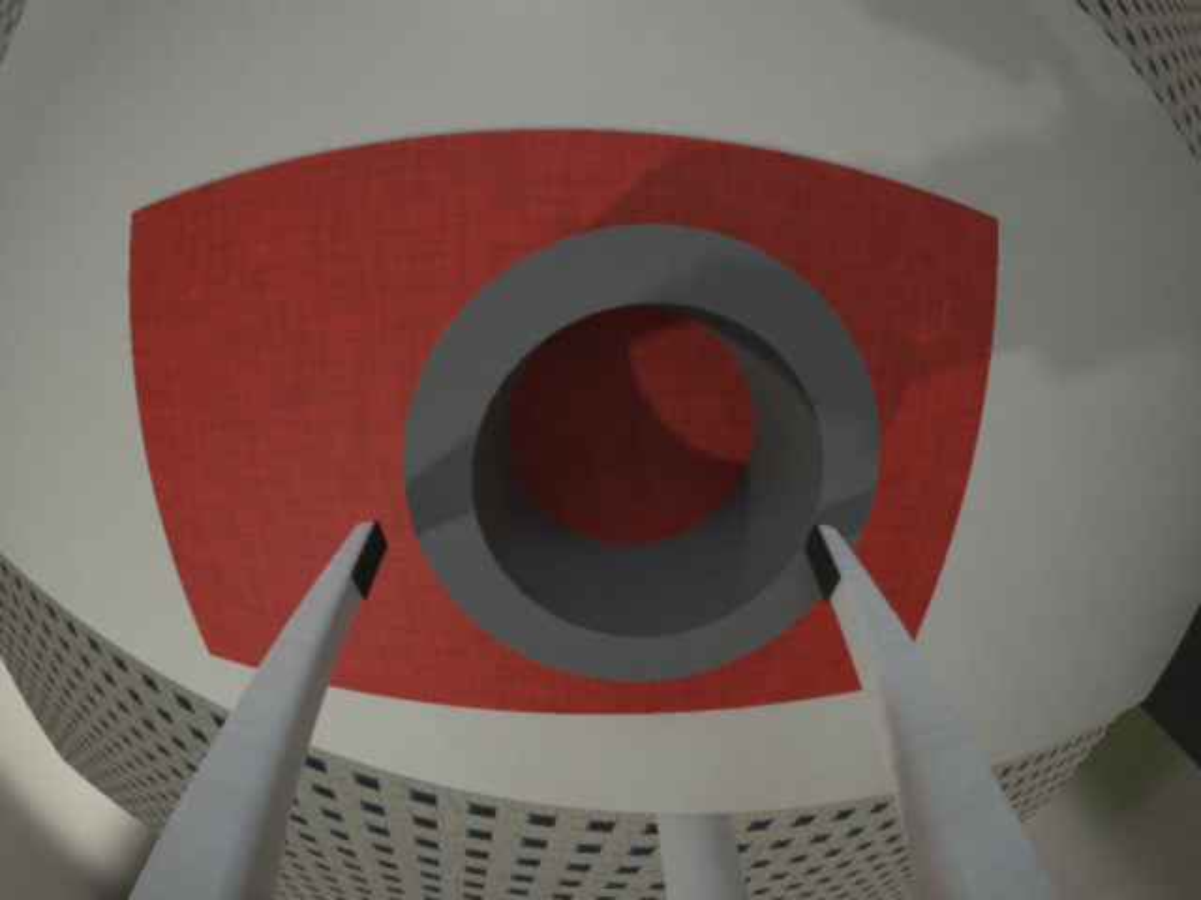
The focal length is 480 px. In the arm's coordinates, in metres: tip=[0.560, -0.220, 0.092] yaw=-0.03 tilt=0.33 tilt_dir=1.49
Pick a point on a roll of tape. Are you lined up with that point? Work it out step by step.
Roll of tape: pixel (695, 570)
Where the gripper would land: (593, 466)
Error right in the image ≈ 0.029 m
Error up in the image ≈ -0.023 m
Image right, in the arm's axes = (cos(yaw), sin(yaw)) = (cos(-0.03), sin(-0.03)) = (1.000, -0.030)
Image up, in the arm's axes = (-sin(yaw), cos(yaw)) = (0.030, 1.000)
Move = error right · image right + error up · image up = 0.029 · (1.000, -0.030) + (-0.023) · (0.030, 1.000) = (0.028, -0.024) m
Target = tip + move = (0.560, -0.220) + (0.028, -0.024) = (0.588, -0.244) m
Distance to move = √(0.028² + (-0.024)²) = 0.037 m
Lined up (within 0.02 m)? 0.037 ≥ 0.02, so no
